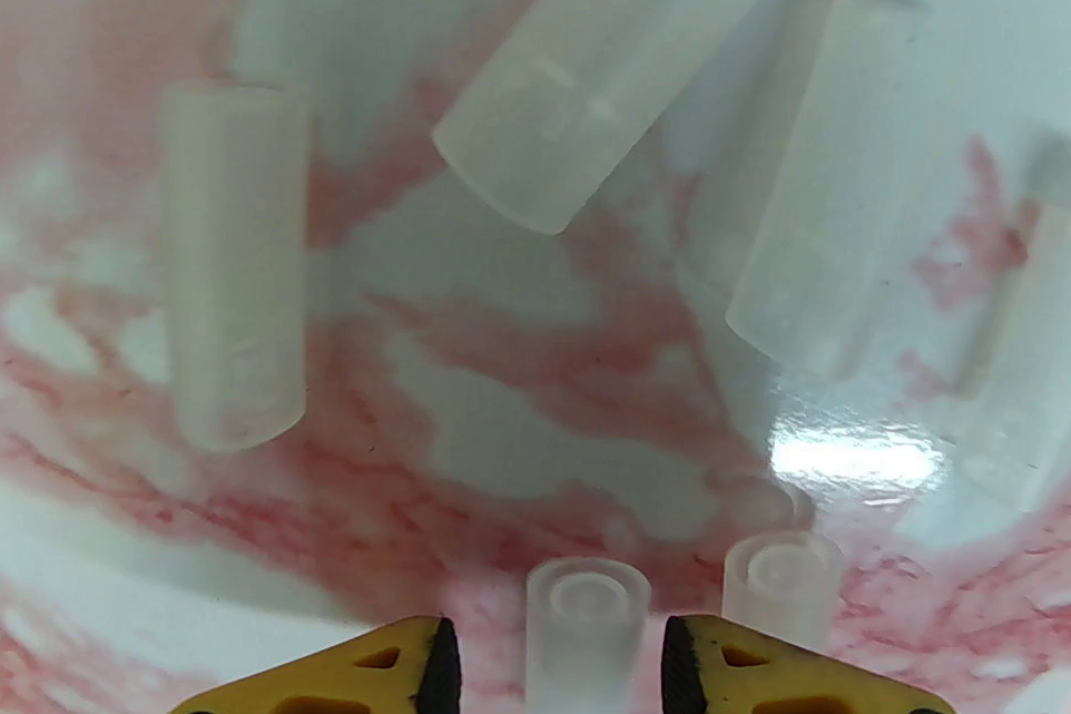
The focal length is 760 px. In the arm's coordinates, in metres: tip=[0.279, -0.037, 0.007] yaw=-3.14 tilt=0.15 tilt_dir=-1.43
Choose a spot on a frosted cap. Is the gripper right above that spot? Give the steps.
Frosted cap: pixel (782, 579)
Spot straight below the gripper: (518, 609)
Offset right in the image ≈ 0.035 m
Offset up in the image ≈ 0.006 m
Image right, in the arm's axes = (cos(yaw), sin(yaw)) = (cos(-3.14), sin(-3.14)) = (-1.000, -0.002)
Image up, in the arm's axes = (-sin(yaw), cos(yaw)) = (0.002, -1.000)
Move = offset right * image right + offset up * image up = 0.035 * (-1.000, -0.002) + 0.006 * (0.002, -1.000) = (-0.035, -0.006) m
New position = tip + move = (0.279, -0.037) + (-0.035, -0.006) = (0.244, -0.043) m
Length of the move = sqrt((-0.035)^2 + (-0.006)^2) = 0.036 m
Lined up (within 0.02 m)? 0.036 >= 0.02, so no
